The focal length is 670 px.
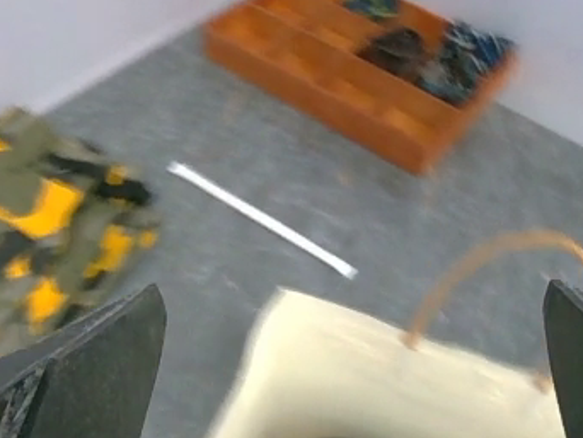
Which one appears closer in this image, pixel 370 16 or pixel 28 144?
pixel 28 144

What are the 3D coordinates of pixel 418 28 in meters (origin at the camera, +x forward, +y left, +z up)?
(0.950, -0.184, 0.276)

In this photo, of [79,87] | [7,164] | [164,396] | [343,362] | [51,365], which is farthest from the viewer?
[79,87]

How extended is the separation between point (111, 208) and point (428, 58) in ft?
1.46

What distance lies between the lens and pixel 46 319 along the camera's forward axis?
60.4cm

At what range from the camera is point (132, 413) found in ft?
0.43

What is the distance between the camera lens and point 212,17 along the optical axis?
97.8 cm

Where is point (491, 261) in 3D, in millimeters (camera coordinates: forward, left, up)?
(724, -223, -47)

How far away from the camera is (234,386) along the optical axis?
611 mm

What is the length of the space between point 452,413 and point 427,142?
0.49 meters

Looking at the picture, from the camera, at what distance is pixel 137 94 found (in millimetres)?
855

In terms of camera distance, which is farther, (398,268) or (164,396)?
(398,268)

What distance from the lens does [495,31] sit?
2.987 feet

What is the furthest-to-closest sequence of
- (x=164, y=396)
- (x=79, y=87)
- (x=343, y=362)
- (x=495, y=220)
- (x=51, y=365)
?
(x=79, y=87) > (x=495, y=220) > (x=164, y=396) > (x=343, y=362) > (x=51, y=365)

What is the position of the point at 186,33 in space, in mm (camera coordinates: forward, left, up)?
(948, 144, 259)

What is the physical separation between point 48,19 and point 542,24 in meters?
0.61

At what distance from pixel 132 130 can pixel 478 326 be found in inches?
18.02

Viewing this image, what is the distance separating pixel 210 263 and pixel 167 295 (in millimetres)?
56

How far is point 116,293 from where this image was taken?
664 millimetres

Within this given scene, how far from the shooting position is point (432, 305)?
0.68 m

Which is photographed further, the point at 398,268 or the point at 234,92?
the point at 234,92

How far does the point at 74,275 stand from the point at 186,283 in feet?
0.35

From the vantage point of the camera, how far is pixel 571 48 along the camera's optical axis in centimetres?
85.1
